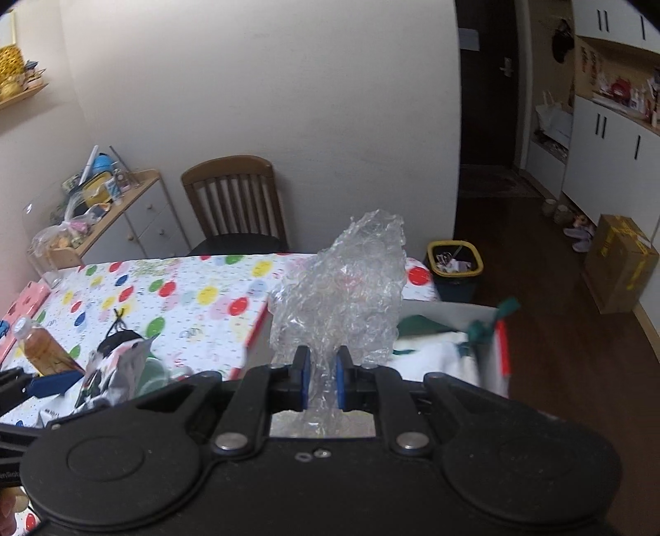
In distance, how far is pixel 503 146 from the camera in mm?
2359

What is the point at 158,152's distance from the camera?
1136mm

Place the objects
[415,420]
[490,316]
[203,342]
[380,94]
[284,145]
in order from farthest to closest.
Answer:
[284,145] > [380,94] > [203,342] > [490,316] > [415,420]

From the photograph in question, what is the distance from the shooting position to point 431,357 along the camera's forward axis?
0.968 ft

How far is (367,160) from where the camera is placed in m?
1.130

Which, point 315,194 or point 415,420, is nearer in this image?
point 415,420

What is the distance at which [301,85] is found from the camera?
947 millimetres

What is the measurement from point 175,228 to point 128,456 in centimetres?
149.7

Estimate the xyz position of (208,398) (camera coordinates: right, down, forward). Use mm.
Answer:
(-32, 32, 76)

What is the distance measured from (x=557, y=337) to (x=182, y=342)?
152.6 centimetres

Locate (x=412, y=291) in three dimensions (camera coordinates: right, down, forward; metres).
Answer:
(0.146, 0.017, 0.491)

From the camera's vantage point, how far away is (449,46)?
78.0 cm

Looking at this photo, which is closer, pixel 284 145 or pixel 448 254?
pixel 284 145

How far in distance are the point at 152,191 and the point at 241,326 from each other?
101.6cm

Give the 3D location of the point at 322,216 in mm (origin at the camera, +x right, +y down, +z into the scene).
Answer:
(-6, -282, 1319)

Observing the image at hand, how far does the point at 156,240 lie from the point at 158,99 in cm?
62.3

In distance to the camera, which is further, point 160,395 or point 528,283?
point 528,283

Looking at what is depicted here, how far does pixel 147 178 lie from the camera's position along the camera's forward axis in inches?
46.32

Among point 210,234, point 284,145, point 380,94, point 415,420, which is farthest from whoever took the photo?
point 210,234

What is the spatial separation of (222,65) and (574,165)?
228.7cm

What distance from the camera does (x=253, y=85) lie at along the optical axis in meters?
0.950

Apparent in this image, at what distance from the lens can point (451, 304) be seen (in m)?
0.322

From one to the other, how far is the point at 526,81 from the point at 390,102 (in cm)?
204.3
